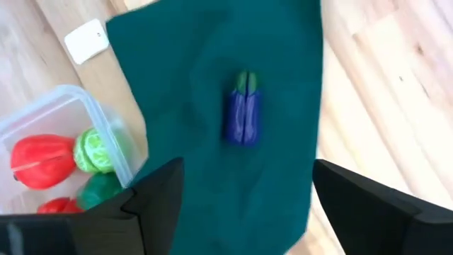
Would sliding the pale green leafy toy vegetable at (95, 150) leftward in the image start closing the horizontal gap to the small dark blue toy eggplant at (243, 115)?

No

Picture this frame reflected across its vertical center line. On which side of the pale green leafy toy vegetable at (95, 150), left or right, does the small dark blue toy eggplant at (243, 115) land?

Left

